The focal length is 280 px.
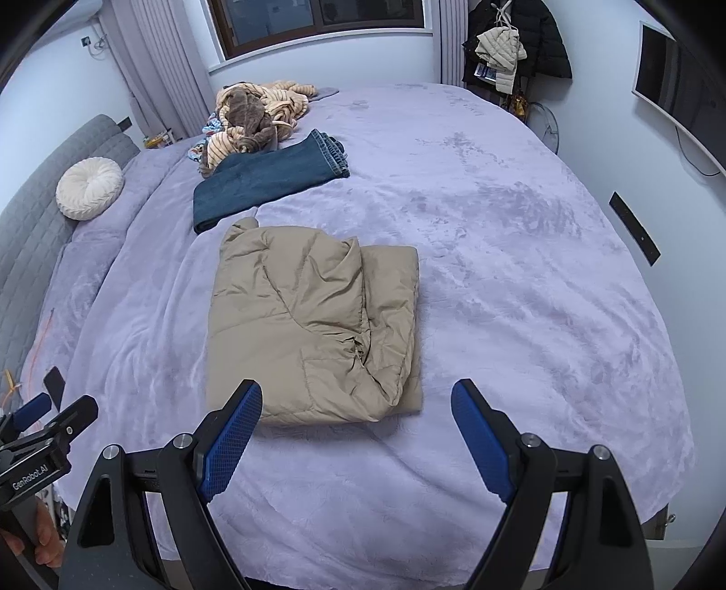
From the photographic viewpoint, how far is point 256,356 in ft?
0.971

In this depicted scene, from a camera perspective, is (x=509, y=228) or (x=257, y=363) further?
(x=509, y=228)

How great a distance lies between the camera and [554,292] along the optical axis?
39.5cm

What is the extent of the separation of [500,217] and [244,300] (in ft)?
1.689

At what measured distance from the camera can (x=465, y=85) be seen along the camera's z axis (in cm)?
131.0

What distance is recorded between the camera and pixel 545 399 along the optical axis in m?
0.304

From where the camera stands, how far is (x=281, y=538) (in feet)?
0.839

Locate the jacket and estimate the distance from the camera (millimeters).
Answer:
(313, 327), 310 millimeters

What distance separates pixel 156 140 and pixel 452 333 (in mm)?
2339

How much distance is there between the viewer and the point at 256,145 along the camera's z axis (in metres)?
0.704

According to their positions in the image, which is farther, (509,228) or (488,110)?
(488,110)

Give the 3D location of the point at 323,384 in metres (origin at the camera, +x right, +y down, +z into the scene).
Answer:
(-0.030, 0.074, 0.262)

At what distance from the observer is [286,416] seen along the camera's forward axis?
260 millimetres

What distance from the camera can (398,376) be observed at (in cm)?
26.7

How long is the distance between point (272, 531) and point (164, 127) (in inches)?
99.65

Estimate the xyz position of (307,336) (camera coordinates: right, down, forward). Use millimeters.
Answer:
(-51, 31, 301)

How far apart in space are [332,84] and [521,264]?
5.712ft

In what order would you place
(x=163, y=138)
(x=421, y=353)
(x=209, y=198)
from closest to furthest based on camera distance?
(x=421, y=353) < (x=209, y=198) < (x=163, y=138)
